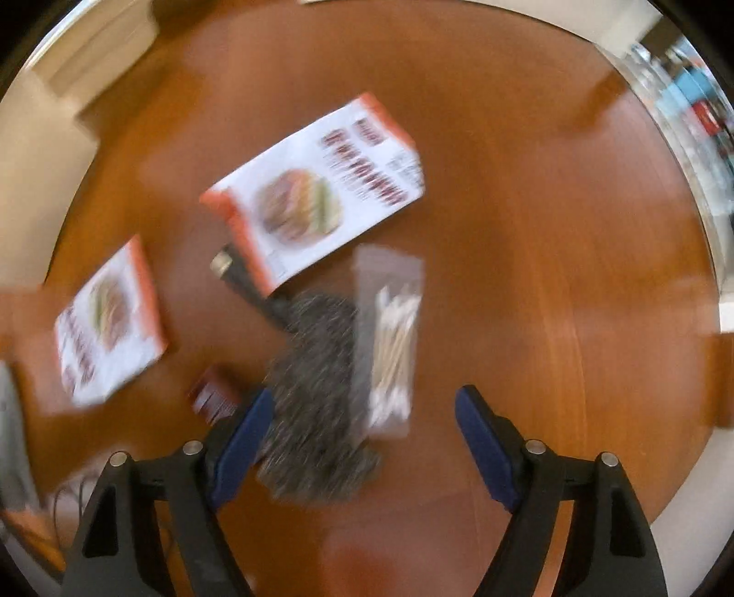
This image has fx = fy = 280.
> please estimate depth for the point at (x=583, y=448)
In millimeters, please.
The camera is 192 mm from the point at (x=583, y=448).
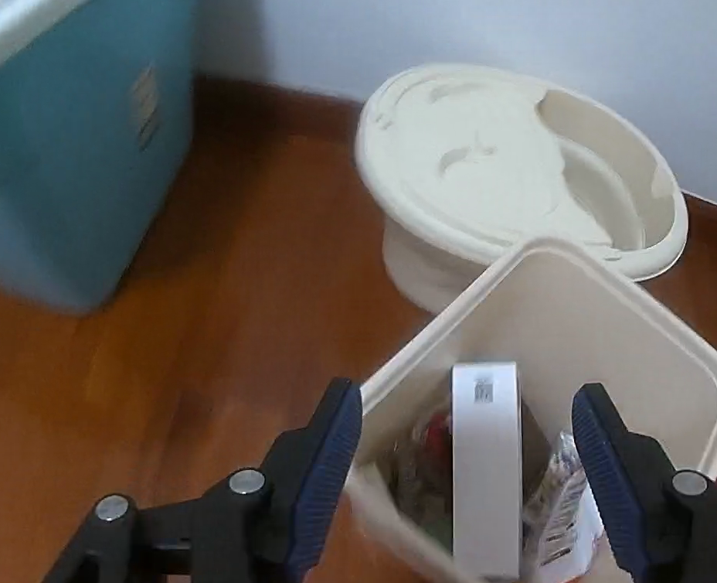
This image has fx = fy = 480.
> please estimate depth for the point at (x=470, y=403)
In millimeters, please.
The camera is 360 mm from the point at (x=470, y=403).
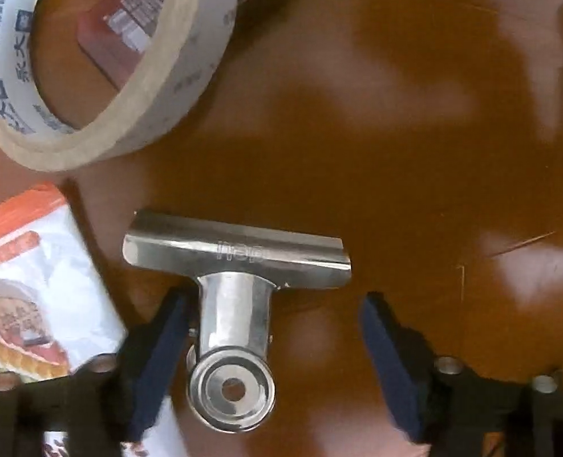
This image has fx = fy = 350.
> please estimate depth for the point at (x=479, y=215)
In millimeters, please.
The camera is 154 mm from the point at (x=479, y=215).
